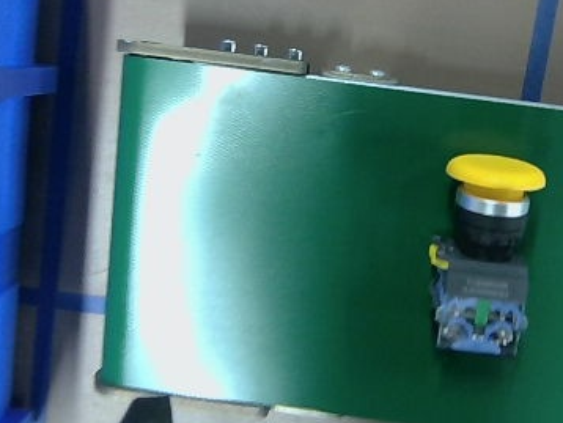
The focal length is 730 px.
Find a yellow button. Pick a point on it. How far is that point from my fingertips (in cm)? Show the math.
Where the fingertips would meet: pixel (402, 410), depth ≈ 16.0 cm
Yellow button: pixel (489, 176), depth ≈ 29.8 cm
Ahead = object depth − fingertip depth = 29.8 − 16.0 = 13.8 cm
Right of the fingertips ≈ 4.7 cm
Down from the fingertips ≈ -4.6 cm
Distance = √(ahead² + right² + down²) = √(13.8² + 4.7² + (-4.6)²) = 15.3 cm
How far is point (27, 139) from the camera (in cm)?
37.0
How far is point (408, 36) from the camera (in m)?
0.369
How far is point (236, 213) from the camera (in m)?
0.316
